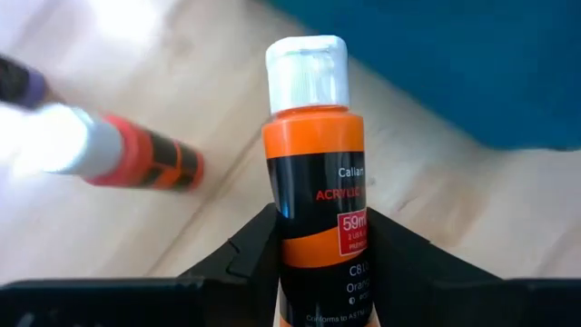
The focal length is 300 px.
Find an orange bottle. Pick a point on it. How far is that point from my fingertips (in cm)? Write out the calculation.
Where the fingertips would meet: at (320, 217), depth ≈ 11.0 cm
Orange bottle: at (313, 133), depth ≈ 8.1 cm
Forward = object depth − fingertip depth = 8.1 − 11.0 = -2.9 cm
Right of the fingertips ≈ -0.5 cm
Down from the fingertips ≈ -2.8 cm
Straight-line distance = √(forward² + right² + down²) = √((-2.9)² + (-0.5)² + (-2.8)²) = 4.1 cm
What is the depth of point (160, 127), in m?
0.21
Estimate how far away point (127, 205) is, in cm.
21.1
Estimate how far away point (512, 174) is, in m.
0.18
